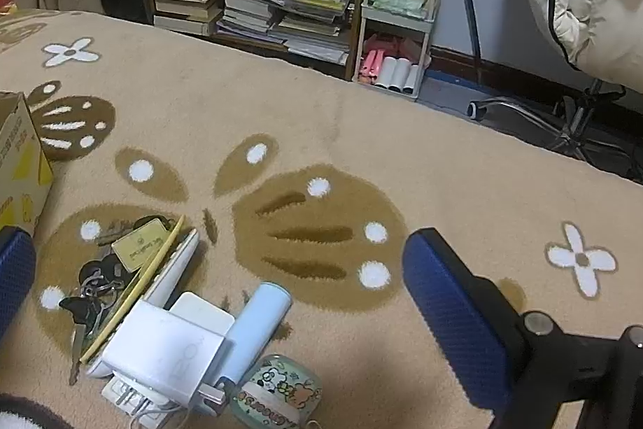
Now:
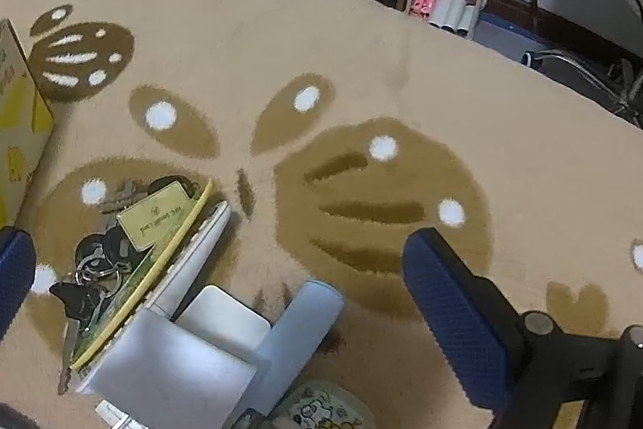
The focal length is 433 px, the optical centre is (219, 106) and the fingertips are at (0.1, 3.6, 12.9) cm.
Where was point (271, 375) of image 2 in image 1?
[237, 353]
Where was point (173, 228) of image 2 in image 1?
[154, 253]
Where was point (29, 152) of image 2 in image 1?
[36, 199]
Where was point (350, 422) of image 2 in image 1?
[302, 383]
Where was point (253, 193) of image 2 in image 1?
[216, 226]
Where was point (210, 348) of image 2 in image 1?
[189, 325]
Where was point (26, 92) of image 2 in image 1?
[34, 151]
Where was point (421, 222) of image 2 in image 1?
[350, 239]
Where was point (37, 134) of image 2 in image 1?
[41, 185]
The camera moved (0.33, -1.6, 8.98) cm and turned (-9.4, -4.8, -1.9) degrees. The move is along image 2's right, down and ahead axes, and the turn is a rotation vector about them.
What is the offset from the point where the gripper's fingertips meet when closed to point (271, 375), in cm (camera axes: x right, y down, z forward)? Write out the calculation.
Same point in image 1: (237, 353)
Lens distortion: significant, but it mostly cancels in the depth
Without the rotation = (237, 353) rotated by (9.4, 4.8, 1.9) degrees = (264, 268)
Shift in y = 268 - 375 = -107 px
Pixels from centre = 268 - 106 = 162 px
Depth = (focal length × move down - pixels from centre × move ahead) / shift = (433 × (-1.6) - 162 × 8.98) / (-107) = (-692.8 - 1454.76) / (-107) = -2147.56 / (-107) = 20.1 cm
Right of the camera ≈ 2.8 cm
Down from the camera ≈ 14.6 cm
From the fingertips = (right, down, depth) - fingertips = (2.8, 14.6, 20.1) - (0.1, 3.6, 12.9) = (2.7, 11.0, 7.2) cm
Between the fingers? no
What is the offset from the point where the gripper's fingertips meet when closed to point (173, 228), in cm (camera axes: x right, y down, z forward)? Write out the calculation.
Same point in image 1: (154, 253)
Lens distortion: too large to triangulate
Depth ≈ 26.5 cm
Right of the camera ≈ -2.9 cm
Down from the camera ≈ 7.7 cm
From the fingertips = (right, down, depth) - fingertips = (-2.9, 7.7, 26.5) - (0.1, 3.6, 12.9) = (-3.0, 4.1, 13.6) cm
Between the fingers? no
